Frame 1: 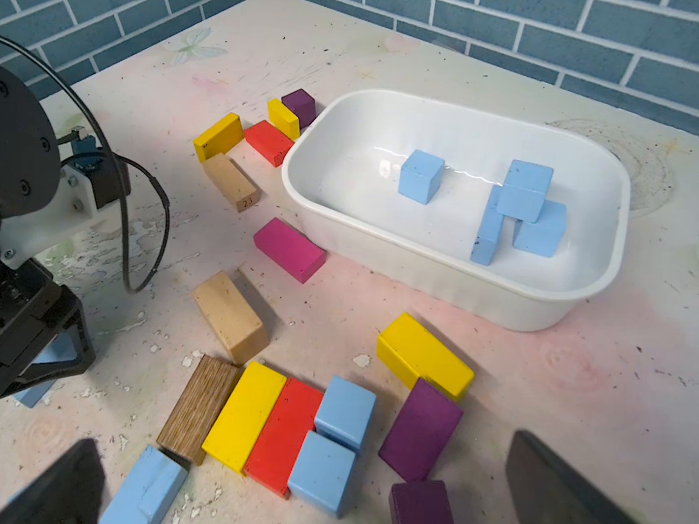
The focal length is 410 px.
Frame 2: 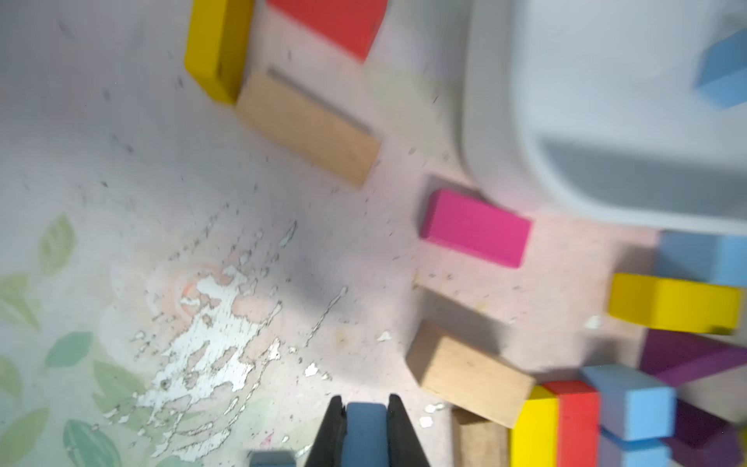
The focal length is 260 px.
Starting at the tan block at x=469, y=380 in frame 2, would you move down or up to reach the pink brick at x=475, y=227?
Up.
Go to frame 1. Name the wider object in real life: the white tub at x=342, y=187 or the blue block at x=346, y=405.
The white tub.
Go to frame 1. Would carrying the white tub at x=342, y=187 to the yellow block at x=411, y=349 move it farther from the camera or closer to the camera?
Closer.
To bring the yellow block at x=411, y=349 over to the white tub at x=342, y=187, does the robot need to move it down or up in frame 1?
Up.
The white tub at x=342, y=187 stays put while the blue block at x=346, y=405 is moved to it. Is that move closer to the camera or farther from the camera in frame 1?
Farther.
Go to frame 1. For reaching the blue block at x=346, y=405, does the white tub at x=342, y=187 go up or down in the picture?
Down.
